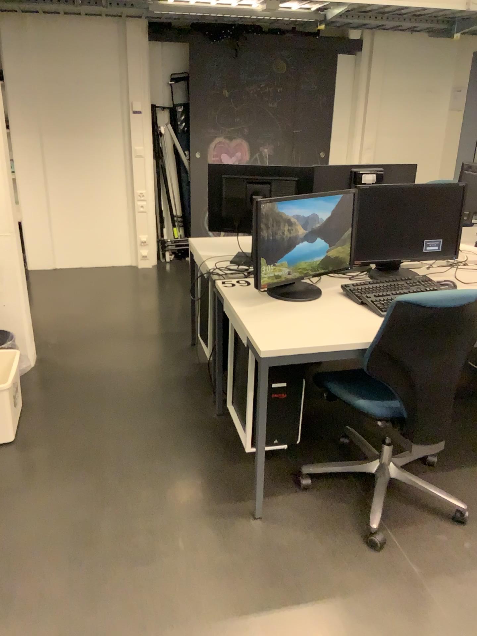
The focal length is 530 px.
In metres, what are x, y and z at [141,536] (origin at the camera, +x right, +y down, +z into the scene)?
(-0.35, 0.83, 1.96)

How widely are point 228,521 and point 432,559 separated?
0.75 m

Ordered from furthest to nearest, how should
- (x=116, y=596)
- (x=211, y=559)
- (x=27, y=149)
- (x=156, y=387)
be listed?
(x=27, y=149), (x=156, y=387), (x=211, y=559), (x=116, y=596)

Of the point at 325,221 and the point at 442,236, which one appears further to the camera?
the point at 442,236

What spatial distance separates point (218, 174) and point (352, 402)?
4.63ft

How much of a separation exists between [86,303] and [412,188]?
274 cm

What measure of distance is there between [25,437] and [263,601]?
1389mm

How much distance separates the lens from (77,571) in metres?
1.81

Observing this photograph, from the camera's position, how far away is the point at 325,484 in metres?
2.27

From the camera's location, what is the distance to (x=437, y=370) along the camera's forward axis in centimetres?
182

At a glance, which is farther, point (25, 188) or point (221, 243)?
point (25, 188)

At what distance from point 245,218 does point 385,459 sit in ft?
4.66

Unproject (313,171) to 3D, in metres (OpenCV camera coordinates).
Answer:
(0.38, -0.71, 2.68)

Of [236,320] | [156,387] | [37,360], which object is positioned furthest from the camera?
[37,360]

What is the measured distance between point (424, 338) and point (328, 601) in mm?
919

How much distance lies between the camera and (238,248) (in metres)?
3.05

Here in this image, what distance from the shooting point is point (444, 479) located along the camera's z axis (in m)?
2.31

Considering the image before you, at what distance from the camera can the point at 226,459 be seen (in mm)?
2410

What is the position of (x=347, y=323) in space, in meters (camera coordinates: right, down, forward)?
(0.43, 0.05, 2.06)

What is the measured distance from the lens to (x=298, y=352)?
73.1 inches

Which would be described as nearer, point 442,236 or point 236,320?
point 236,320

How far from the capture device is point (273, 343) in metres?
1.89

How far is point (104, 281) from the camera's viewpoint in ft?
15.8
